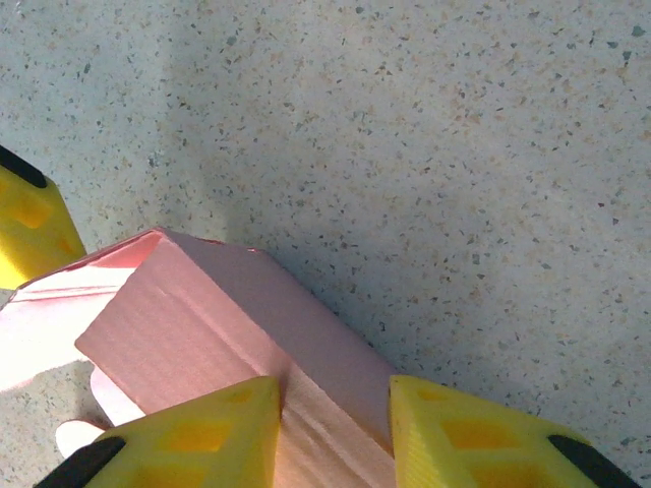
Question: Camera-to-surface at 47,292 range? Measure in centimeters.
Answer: 12.7

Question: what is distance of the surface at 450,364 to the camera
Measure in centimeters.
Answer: 18.1

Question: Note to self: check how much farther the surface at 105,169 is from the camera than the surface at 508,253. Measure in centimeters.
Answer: 4.5

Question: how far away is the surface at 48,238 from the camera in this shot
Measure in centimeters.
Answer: 12.8

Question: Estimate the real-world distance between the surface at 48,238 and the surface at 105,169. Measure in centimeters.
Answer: 10.1

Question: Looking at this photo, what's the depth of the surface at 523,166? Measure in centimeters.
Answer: 16.6

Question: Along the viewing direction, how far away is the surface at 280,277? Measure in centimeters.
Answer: 16.7

